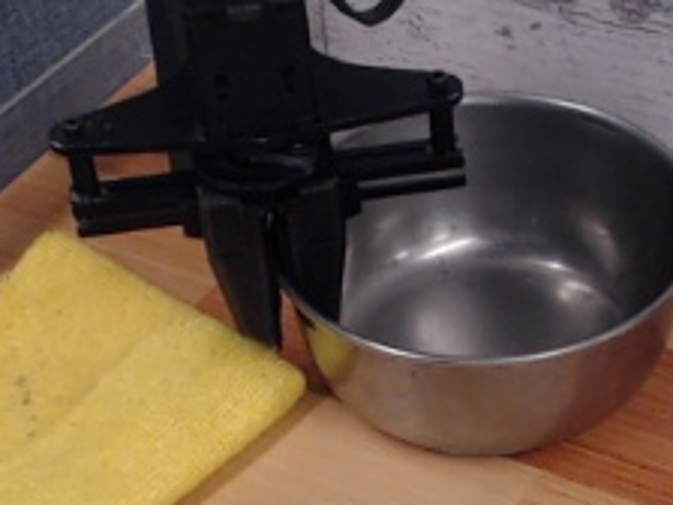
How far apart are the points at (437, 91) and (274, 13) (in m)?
0.051
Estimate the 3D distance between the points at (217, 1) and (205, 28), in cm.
1.4
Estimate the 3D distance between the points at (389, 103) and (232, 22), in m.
0.047
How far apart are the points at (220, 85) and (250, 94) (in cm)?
0.8
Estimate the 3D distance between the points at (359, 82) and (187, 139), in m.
0.048
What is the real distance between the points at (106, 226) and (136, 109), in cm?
3.1
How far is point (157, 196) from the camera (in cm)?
46.3
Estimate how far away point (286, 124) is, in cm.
45.0
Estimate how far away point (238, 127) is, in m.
0.447
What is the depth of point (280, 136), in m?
0.449
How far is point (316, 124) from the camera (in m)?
0.452
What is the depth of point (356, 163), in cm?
47.1
